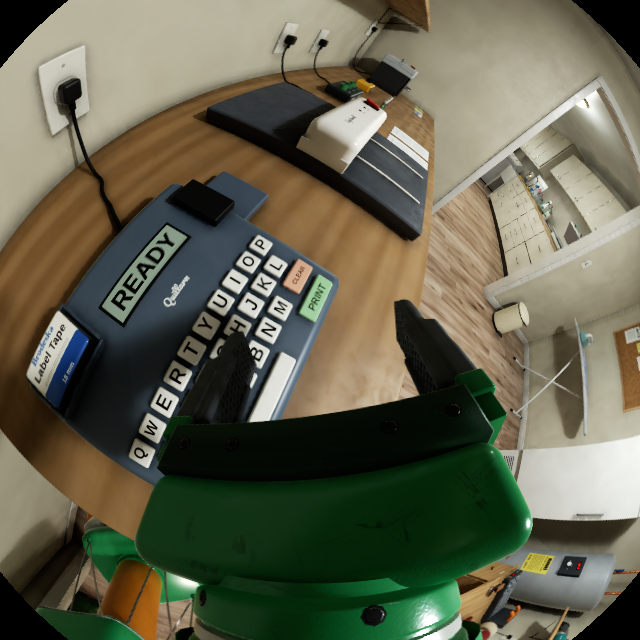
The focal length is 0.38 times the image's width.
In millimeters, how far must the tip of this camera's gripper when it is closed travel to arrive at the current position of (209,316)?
99

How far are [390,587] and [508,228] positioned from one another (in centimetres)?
434.0

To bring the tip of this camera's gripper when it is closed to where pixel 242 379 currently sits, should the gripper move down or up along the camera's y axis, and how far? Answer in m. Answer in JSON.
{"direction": "down", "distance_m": 0.025}

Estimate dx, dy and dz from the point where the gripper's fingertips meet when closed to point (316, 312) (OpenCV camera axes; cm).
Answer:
(-0.4, -1.7, 7.9)

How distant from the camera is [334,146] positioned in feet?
1.018

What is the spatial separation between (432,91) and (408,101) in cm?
21.9

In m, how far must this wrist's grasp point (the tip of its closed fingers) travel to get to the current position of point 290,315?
0.079

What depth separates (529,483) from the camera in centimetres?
116.3

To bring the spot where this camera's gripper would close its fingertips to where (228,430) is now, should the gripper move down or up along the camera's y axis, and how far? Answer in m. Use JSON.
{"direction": "down", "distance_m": 0.023}

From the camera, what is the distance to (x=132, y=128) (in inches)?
9.83

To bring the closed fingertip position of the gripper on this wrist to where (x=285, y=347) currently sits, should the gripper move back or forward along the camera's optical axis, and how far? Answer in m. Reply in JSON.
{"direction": "forward", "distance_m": 0.062}

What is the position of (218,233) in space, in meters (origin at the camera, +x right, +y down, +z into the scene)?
(-0.100, -0.086, 0.218)

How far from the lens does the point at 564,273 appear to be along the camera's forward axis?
4.771ft

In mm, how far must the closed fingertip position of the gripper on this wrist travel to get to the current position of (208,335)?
96

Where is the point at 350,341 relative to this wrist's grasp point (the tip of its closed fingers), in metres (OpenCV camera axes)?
(0.038, 0.017, 0.151)

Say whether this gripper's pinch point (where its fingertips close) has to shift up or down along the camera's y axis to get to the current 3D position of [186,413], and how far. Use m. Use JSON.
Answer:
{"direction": "down", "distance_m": 0.030}

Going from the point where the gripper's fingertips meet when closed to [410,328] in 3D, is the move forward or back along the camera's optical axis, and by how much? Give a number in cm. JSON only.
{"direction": "back", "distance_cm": 4.0}

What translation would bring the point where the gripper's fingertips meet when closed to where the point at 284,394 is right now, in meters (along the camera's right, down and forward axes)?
(-0.031, 0.054, 0.049)

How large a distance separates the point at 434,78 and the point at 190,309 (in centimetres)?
180.5

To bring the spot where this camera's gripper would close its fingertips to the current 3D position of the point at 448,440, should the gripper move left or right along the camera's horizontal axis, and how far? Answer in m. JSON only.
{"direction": "right", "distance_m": 0.030}
